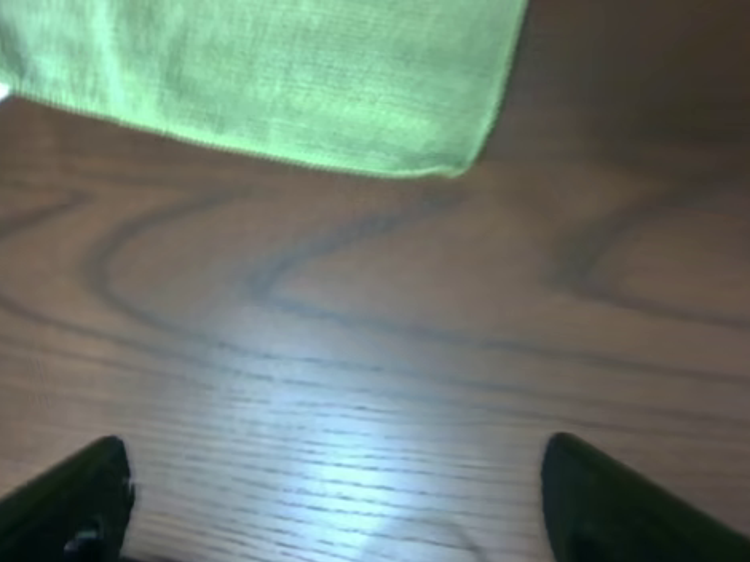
Question: What's the horizontal offset of the cloth at [339, 85] from the tool tip in this view, in centimeters? Reply in plain English.
Answer: 0.3 centimetres to the right.

Question: how far ahead of the gripper tips is the cloth at [339, 85] along its axis
In centimeters, please. Reply in plain English.
Answer: I'd say 17.0 centimetres.

Question: In the eye-in-hand camera, how far vertically is the cloth at [339, 85] from the gripper's approach line, in centimeters? Reply in plain English.
Answer: 5.7 centimetres up in the tool frame.

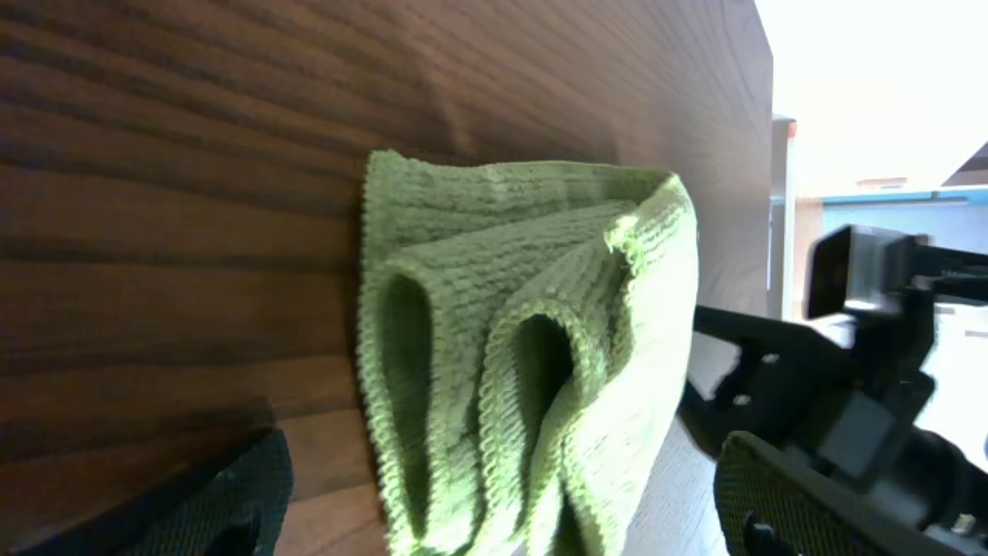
Question: What's the horizontal offset of the cloth at [530, 280] from the tool tip in this view, in centimeters? Reply in plain English.
Answer: 0.8 centimetres to the right.

Question: how far ahead of the gripper tips is the cloth at [530, 280] along its axis
In centimeters, please. Reply in plain English.
Answer: I'd say 3.1 centimetres.

Question: In the eye-in-hand camera, how far vertically is the cloth at [530, 280] from the gripper's approach line, in centimeters? Reply in plain English.
Answer: 2.2 centimetres up in the tool frame.

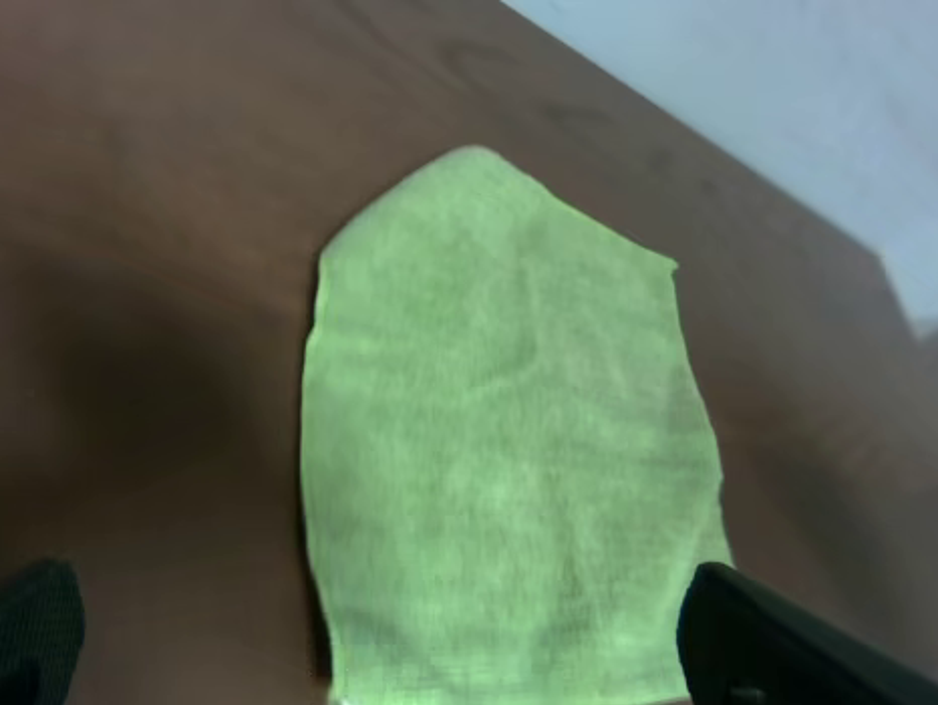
Question: What's the horizontal offset of the cloth at [512, 462] from the tool tip in this view, in centimeters? Reply in plain English.
Answer: 7.0 centimetres to the right.

Question: how far ahead of the gripper tips is the cloth at [512, 462] along its axis
In centimeters, please. Reply in plain English.
Answer: I'd say 20.5 centimetres.

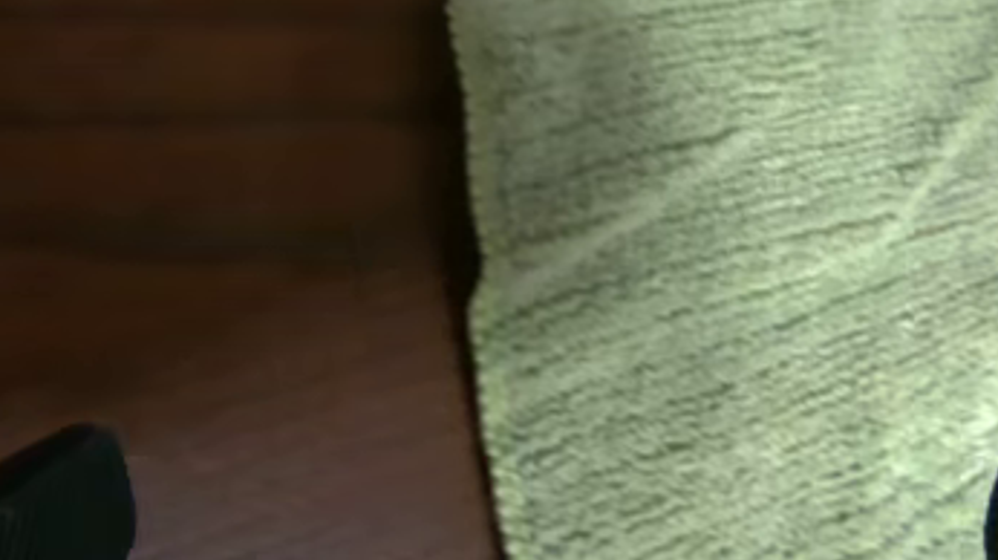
Question: What's the horizontal offset of the cloth at [927, 56] from the tool tip in this view, in centimeters? Reply in plain English.
Answer: 8.1 centimetres to the right.

Question: how far ahead of the gripper tips is the cloth at [927, 56] along its axis
In centimeters, please. Reply in plain English.
Answer: I'd say 11.7 centimetres.

